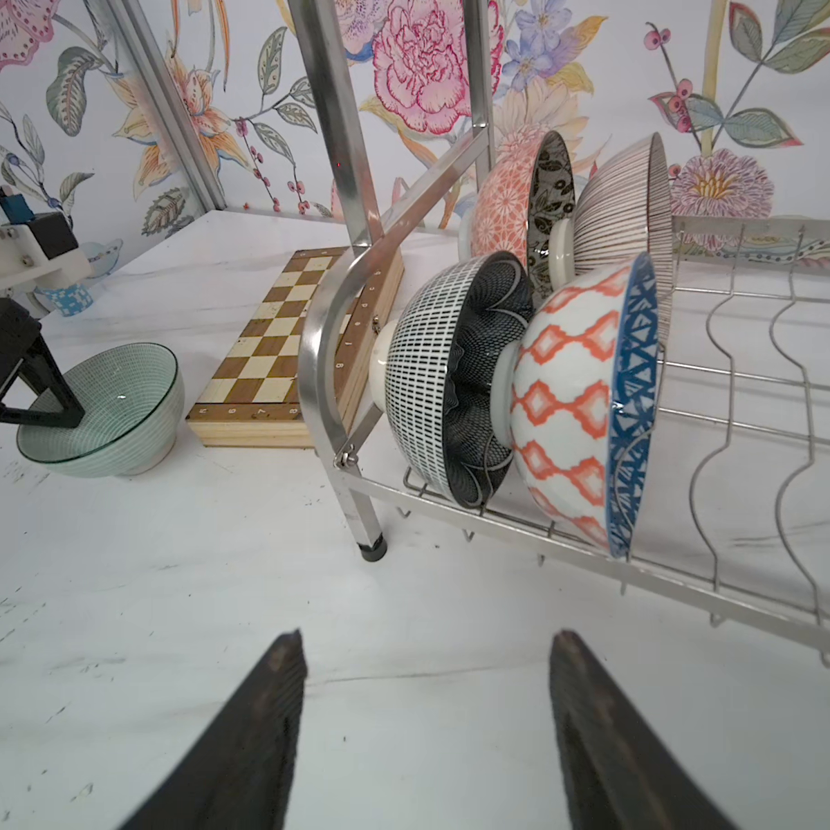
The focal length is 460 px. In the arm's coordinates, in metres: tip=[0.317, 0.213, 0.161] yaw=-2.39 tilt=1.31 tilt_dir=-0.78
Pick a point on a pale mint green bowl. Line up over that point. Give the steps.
Pale mint green bowl: at (127, 384)
Going straight down, the gripper lands at: (477, 806)
Offset right in the image ~ -0.263 m
Offset up in the image ~ 0.259 m
Image right, in the arm's axes = (cos(yaw), sin(yaw)) = (cos(-2.39), sin(-2.39)) = (-0.731, -0.683)
Image up, in the arm's axes = (-sin(yaw), cos(yaw)) = (0.683, -0.731)
Move = offset right * image right + offset up * image up = -0.263 * (-0.731, -0.683) + 0.259 * (0.683, -0.731) = (0.369, -0.010) m
New position = tip + move = (0.317, 0.213) + (0.369, -0.010) = (0.686, 0.203) m
Length of the move = sqrt(0.369**2 + (-0.010)**2) = 0.369 m
Lined up before moving (within 0.02 m)? 0.369 >= 0.02, so no
